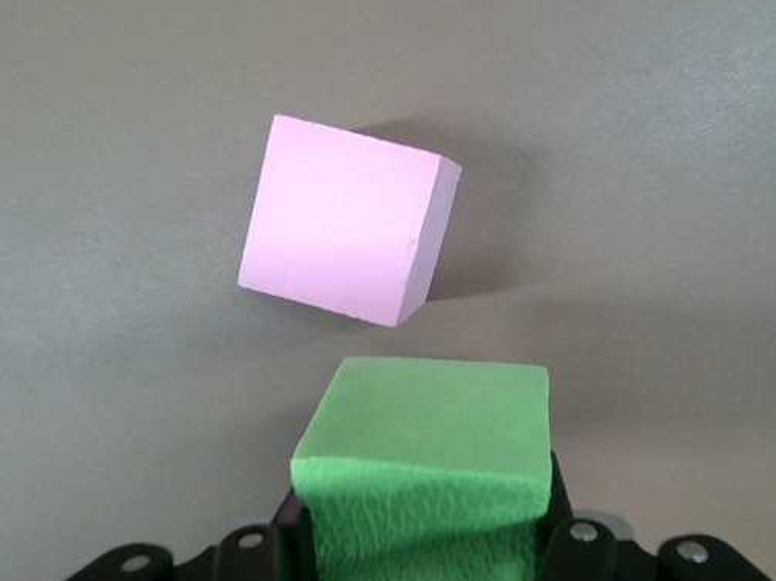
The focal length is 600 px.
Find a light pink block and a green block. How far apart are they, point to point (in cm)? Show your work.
Light pink block: at (354, 207), depth ≈ 19.9 cm
Green block: at (423, 461), depth ≈ 12.3 cm
Difference across the image ≈ 6.6 cm
Depth difference = 19.9 - 12.3 = 7.6 cm
Distance = sqrt(difference across the image^2 + depth difference^2) = sqrt(6.6^2 + 7.6^2) = 10.1 cm
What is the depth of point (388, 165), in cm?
19.7
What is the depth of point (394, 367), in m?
0.166
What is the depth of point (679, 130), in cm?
24.3
